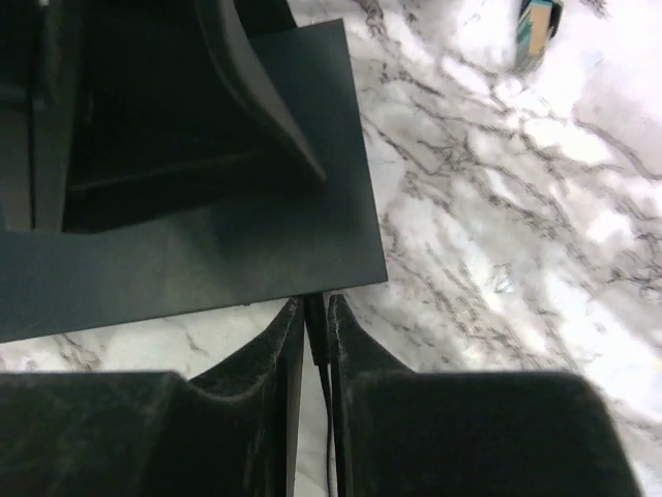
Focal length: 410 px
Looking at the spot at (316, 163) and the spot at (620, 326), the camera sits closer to the spot at (316, 163).
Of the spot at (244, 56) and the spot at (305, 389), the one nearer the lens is the spot at (244, 56).
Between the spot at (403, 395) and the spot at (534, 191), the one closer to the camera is the spot at (403, 395).
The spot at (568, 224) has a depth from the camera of 159 millimeters.
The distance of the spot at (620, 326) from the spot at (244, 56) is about 163 millimeters.
